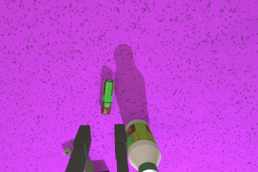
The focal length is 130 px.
Operator: Which way and how far, on each of its three axes, should the hand travel to reach the bottle?
1) right by 5.9 cm, then up by 9.2 cm, then forward by 7.8 cm 2) left by 5.9 cm, then down by 9.2 cm, then forward by 7.8 cm 3) right by 5.9 cm, then down by 9.2 cm, then forward by 7.8 cm 4) left by 5.9 cm, then up by 9.2 cm, then forward by 7.8 cm
Robot: 3
Operator: In this wrist-cam shot, should you move up or down to point straight at the nut?
1) up 2) down
Robot: 2
Operator: The nut — how far ahead of the fingertips along the approach axis?
1) 17.1 cm 2) 58.0 cm 3) 25.7 cm 4) 38.6 cm
Robot: 1
Operator: Q: lateral offset of the nut from the end effector's fingertips.
1) left by 10.7 cm 2) right by 10.7 cm
Robot: 1
